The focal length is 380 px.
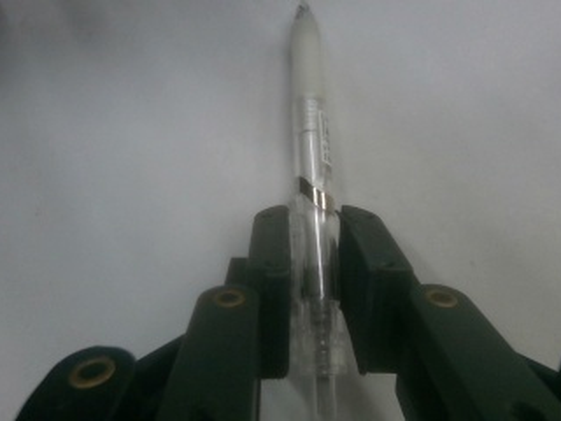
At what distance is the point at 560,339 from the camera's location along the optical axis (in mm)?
104

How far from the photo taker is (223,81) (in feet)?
0.474

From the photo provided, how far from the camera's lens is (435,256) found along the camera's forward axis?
114 millimetres

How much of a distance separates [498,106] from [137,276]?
0.447 ft

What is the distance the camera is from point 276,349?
7.3 centimetres

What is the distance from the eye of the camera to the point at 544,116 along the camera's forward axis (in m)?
0.134

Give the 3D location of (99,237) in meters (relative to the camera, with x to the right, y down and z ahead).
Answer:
(-0.057, 0.009, 0.119)

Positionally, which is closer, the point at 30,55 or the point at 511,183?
the point at 511,183

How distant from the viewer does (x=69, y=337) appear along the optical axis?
10.7cm

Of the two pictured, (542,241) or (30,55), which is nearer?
(542,241)

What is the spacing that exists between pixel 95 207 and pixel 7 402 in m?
0.058

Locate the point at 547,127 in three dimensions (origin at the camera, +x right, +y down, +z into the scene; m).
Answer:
(0.094, -0.029, 0.133)

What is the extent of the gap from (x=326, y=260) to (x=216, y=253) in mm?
43

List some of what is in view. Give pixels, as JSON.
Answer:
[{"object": "clear pen", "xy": [312, 176]}]

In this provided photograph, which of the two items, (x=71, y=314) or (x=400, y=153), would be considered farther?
(x=400, y=153)

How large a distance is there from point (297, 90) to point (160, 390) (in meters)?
0.104

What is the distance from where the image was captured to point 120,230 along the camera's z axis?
0.120 meters

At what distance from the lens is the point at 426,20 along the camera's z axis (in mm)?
156
